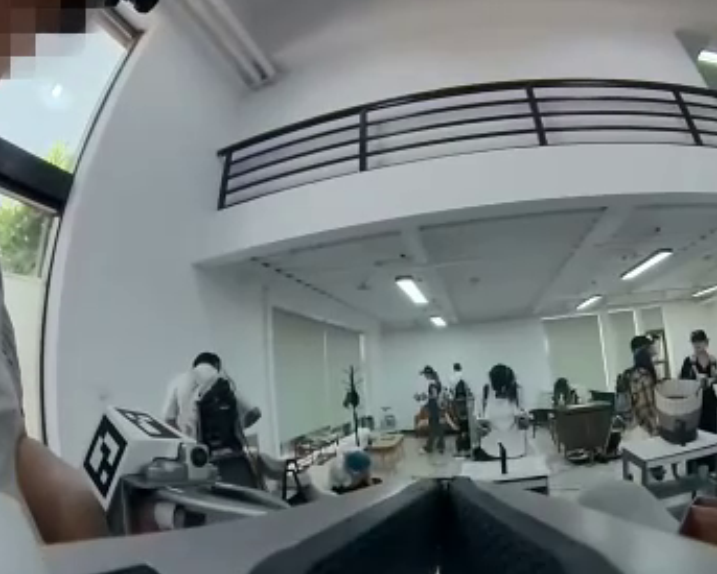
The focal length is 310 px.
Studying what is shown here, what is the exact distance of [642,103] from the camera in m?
1.945

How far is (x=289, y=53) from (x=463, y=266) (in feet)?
11.053

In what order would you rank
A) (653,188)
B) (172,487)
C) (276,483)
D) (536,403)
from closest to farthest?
(172,487), (653,188), (276,483), (536,403)

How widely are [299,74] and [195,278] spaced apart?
2513 millimetres

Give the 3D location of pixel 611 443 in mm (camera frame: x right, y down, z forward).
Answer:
(3317, 2101, 3011)

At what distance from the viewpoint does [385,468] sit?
175.26 inches

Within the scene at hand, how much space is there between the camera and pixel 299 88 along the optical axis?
343.2 cm

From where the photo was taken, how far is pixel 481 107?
247.3cm

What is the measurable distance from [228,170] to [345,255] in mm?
1545

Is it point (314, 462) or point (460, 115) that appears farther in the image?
point (314, 462)

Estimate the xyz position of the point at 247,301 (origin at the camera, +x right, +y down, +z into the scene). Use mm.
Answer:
(-1262, 149, 3685)

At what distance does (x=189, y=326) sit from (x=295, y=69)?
9.900 feet

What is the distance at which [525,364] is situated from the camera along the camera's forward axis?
202.45 inches

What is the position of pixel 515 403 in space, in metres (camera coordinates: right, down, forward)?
(1.159, 0.887, 2.074)

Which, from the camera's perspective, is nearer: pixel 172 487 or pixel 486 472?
pixel 172 487

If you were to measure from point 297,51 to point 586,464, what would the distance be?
6287 millimetres

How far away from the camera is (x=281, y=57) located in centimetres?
351.0

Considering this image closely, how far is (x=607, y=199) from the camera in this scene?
1.814 metres

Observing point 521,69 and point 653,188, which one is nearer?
point 653,188

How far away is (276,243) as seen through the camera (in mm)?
2710

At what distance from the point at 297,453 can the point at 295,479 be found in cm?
95.4

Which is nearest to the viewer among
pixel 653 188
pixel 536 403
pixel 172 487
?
pixel 172 487

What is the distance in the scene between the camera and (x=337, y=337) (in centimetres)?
604.1
